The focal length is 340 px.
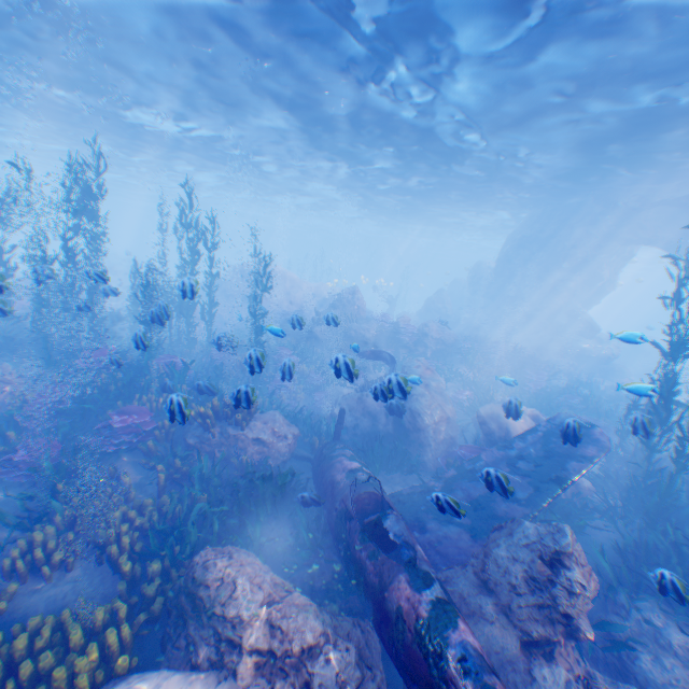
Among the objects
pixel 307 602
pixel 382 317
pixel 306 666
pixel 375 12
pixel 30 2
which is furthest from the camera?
pixel 382 317

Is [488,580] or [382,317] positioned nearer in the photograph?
[488,580]

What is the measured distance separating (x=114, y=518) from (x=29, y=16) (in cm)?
1645

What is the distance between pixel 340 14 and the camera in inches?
382

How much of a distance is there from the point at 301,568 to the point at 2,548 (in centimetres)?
524

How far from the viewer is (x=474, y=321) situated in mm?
31781

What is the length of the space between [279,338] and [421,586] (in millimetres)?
18866

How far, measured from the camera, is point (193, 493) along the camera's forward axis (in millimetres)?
7598

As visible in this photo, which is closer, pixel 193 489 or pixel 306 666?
pixel 306 666

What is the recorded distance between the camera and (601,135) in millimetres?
14750

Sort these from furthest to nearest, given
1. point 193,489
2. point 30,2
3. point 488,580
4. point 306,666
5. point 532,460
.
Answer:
point 30,2, point 532,460, point 193,489, point 488,580, point 306,666

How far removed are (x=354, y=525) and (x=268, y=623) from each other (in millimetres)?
2017

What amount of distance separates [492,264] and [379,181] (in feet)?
53.2

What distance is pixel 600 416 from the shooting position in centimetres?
1752

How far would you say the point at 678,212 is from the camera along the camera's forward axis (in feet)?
67.9

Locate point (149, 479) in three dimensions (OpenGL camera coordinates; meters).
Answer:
(-4.73, -3.27, -8.34)

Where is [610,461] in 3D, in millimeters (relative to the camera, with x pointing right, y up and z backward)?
(9934, -4355, -12844)

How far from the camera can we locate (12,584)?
5.38 m

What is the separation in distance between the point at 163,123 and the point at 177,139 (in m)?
2.72

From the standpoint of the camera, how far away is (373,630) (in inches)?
206

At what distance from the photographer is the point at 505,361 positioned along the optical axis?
2167cm

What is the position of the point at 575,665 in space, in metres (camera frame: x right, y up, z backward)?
(3.48, -4.84, -5.19)

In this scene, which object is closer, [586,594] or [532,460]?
[586,594]
